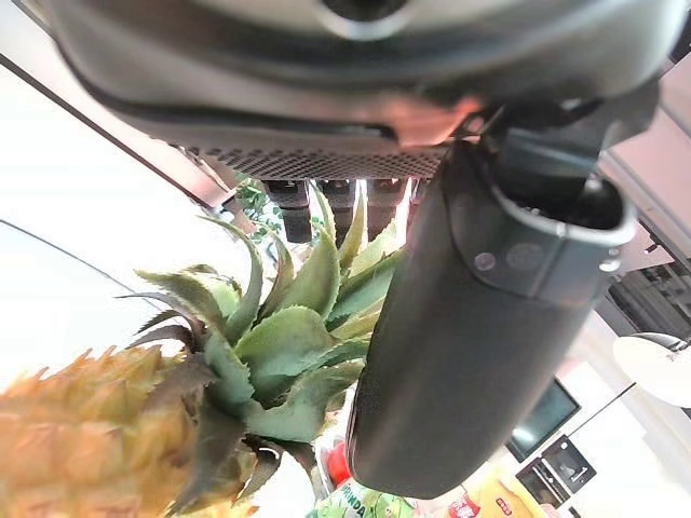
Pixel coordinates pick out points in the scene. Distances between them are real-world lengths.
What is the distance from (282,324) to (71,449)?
2.45 inches

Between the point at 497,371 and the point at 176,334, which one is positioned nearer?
the point at 497,371

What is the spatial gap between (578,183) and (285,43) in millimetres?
52

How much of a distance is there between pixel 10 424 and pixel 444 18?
0.125 metres

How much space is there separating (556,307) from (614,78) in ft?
0.111

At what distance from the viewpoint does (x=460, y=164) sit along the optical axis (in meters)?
0.057

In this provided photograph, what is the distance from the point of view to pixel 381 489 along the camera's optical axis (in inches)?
3.80

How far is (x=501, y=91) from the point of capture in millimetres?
48

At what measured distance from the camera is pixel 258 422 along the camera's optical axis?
0.349 feet

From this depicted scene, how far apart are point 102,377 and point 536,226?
118 mm

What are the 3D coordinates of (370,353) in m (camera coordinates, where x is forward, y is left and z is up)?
(0.083, -0.002, -0.020)

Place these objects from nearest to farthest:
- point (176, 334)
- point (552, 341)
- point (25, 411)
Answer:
point (552, 341), point (25, 411), point (176, 334)

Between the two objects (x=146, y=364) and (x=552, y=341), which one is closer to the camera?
(x=552, y=341)

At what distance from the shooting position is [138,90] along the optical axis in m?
0.049

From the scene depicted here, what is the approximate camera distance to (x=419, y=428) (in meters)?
0.077

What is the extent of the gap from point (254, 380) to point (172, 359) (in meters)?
0.029

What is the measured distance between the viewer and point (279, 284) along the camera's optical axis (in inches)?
4.89

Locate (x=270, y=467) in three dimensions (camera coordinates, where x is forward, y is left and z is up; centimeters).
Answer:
(10.7, 2.9, -6.3)

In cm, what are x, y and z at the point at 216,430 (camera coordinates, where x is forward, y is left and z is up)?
(10.1, 4.4, -4.8)

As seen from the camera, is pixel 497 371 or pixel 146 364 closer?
pixel 497 371

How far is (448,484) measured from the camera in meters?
0.092

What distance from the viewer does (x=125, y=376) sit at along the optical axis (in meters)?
0.097

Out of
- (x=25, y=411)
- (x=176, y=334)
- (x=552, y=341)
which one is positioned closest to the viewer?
(x=552, y=341)
